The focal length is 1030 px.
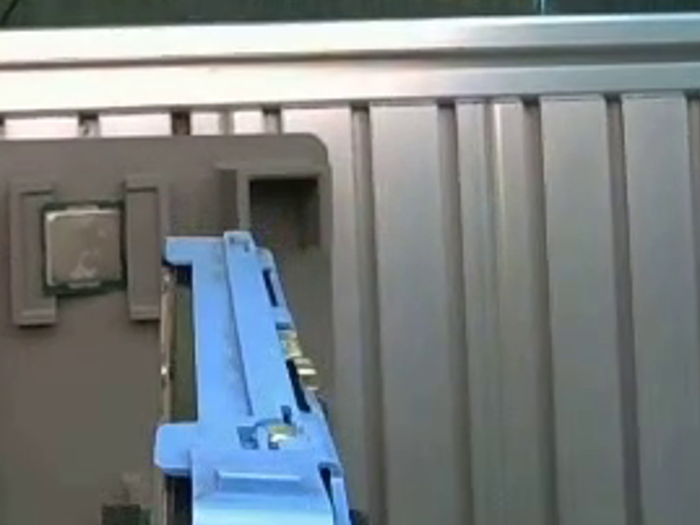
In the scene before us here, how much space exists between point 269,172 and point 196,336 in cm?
22.5

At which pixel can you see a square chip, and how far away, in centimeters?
(84,248), 41.2 centimeters

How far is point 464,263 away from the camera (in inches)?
18.75

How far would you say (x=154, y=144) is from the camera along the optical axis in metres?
0.426

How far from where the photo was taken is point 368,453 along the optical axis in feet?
1.543

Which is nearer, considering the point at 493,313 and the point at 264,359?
the point at 264,359

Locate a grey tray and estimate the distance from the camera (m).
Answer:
(55, 476), 0.424 m

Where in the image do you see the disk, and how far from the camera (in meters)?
[240,398], 0.163 meters

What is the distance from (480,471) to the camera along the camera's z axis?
48.5cm

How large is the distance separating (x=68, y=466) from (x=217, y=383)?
0.283 meters

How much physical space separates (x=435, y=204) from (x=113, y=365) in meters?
0.159

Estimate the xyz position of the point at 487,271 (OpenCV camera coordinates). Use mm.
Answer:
(60, 3, 480)

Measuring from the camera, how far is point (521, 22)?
1.555 ft

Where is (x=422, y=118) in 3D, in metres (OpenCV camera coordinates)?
(0.031, -0.065, 0.466)

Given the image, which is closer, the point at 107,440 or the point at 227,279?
the point at 227,279

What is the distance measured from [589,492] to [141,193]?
0.245 m

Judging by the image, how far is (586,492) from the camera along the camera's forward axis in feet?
1.639

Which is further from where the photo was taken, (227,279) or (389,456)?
(389,456)

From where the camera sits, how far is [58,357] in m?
0.419

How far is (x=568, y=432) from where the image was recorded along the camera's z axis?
1.625ft
